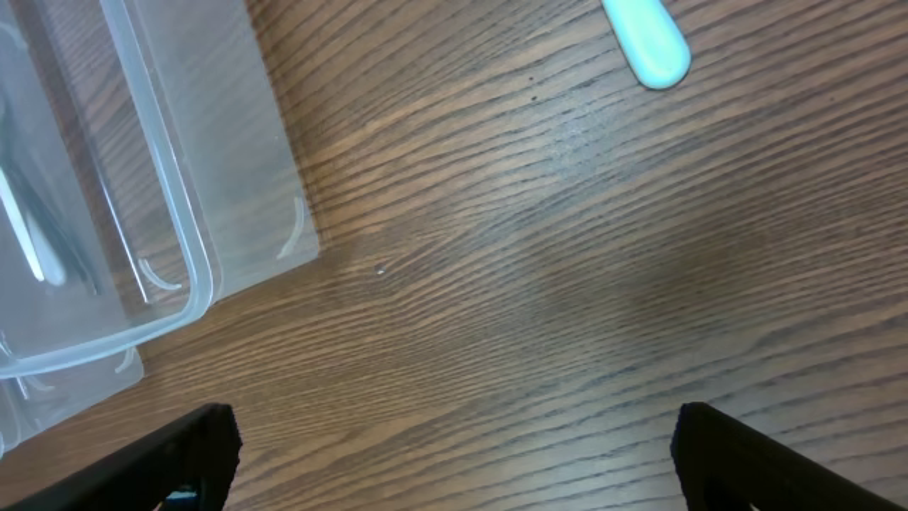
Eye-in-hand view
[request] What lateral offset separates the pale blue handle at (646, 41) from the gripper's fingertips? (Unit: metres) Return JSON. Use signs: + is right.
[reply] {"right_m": 0.083}
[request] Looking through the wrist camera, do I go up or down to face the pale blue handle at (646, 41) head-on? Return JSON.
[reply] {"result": "up"}
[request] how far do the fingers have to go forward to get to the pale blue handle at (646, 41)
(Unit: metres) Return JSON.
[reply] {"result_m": 0.143}
